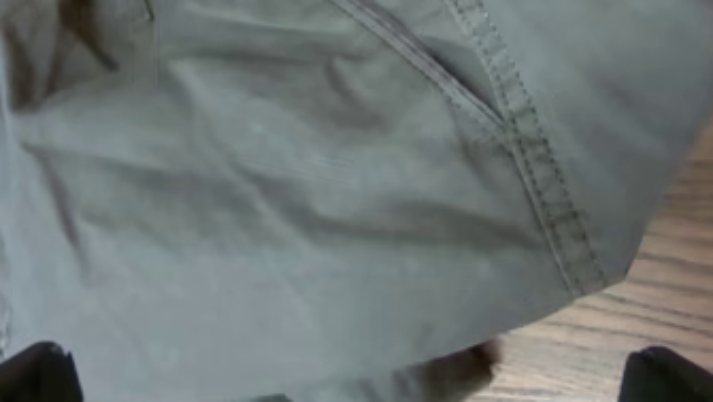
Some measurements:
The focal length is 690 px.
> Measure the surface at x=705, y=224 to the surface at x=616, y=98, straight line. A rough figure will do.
I get 0.05 meters.
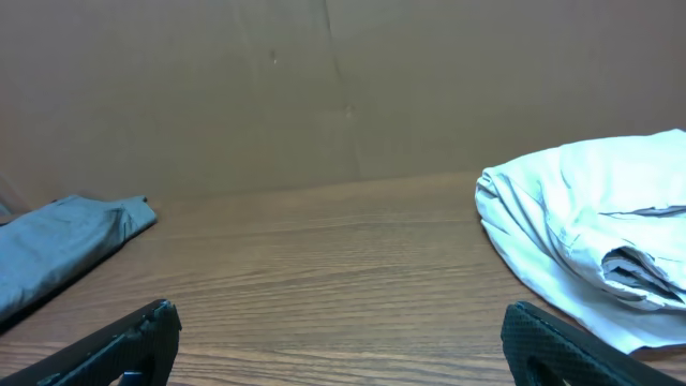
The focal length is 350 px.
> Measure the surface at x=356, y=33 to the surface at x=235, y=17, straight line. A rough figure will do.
I get 0.19 meters.
